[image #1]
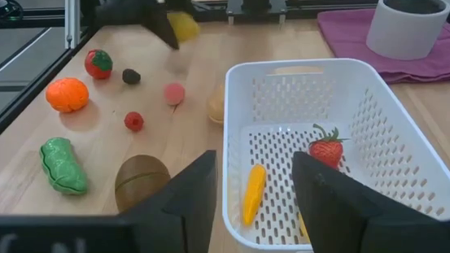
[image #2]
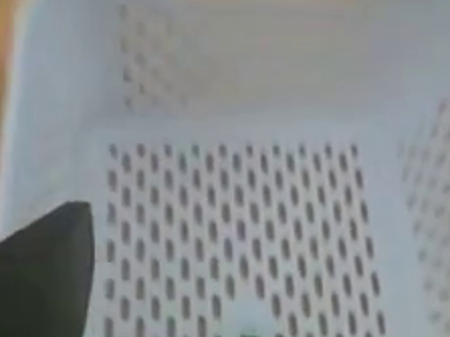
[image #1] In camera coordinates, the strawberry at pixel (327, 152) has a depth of 10 in.
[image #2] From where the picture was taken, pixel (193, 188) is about 10 in away.
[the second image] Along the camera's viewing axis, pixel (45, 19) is 8 in out.
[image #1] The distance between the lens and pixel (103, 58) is 17 in.
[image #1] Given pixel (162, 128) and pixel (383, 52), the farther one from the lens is pixel (383, 52).
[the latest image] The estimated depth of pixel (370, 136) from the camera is 11 in.
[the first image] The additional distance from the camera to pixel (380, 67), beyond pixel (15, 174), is 4 in.
